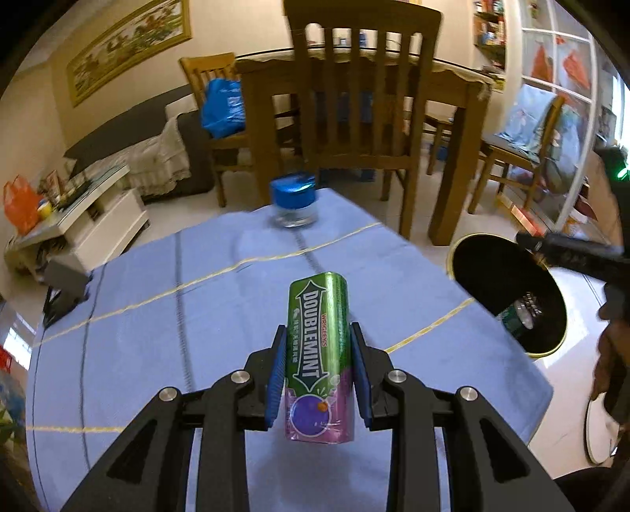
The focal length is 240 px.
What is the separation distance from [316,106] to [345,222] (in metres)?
0.514

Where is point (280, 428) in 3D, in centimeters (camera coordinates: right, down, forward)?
(-2.7, 11.8, 15.4)

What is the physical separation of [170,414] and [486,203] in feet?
5.714

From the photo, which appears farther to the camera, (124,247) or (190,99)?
(190,99)

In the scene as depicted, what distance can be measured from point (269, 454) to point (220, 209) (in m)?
1.362

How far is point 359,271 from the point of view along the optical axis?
26.7 cm

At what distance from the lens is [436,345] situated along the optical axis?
19.6 centimetres

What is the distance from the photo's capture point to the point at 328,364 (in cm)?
9.6

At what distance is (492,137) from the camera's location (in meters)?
0.987

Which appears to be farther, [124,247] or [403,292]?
[124,247]

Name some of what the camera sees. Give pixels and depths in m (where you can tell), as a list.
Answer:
- blue lid (293,201): 0.304 m
- white low cabinet (78,220)
- bin (496,283): 0.390 m
- blue tablecloth (177,315): 0.233 m
- wooden chair (355,98): 0.545 m
- green bottle (519,315): 0.299 m

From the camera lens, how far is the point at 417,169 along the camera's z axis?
714 mm

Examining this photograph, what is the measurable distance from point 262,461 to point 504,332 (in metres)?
0.256

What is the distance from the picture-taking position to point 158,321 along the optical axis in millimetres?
228

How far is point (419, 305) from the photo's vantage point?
0.750 ft

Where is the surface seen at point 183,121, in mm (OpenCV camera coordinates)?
(-814, -924, 1106)

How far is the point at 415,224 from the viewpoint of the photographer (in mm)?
1096

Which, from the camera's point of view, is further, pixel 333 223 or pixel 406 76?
pixel 406 76
